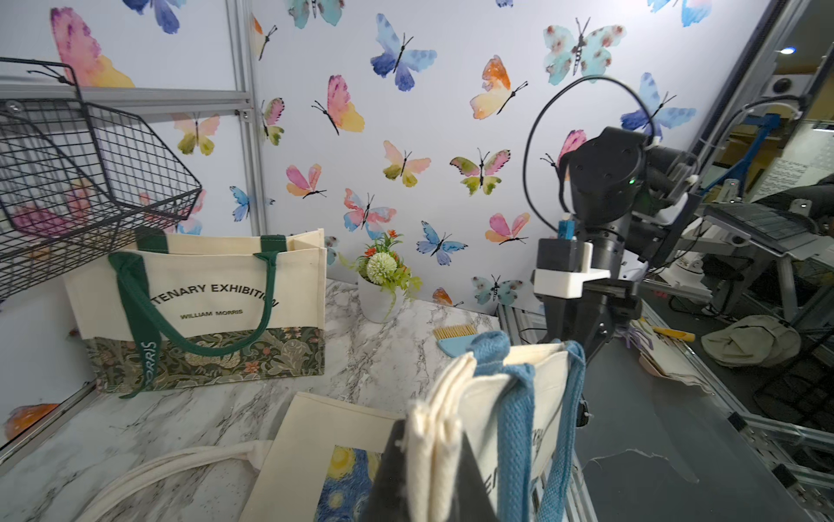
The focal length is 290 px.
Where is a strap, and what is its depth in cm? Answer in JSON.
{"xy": [128, 263], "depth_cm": 37.4}
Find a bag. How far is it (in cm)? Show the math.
Location: (218, 307)
Edges: (192, 236), (209, 383)
Size in the image = sqrt((209 - 192)^2 + (383 - 236)^2) = 148 px
Actual size: about 24.0 cm
Distance from the camera = focal length * actual size / size in the image = 290 * 24.0 / 148 = 47.0 cm
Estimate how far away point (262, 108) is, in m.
0.709
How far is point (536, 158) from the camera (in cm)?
70.9
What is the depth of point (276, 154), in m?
0.755
